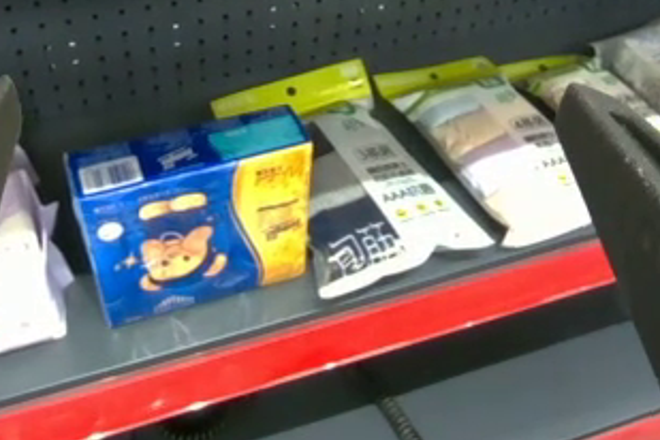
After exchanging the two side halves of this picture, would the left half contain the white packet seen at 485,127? Yes
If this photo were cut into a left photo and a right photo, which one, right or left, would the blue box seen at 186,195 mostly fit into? Left
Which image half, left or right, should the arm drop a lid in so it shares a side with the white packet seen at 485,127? Right
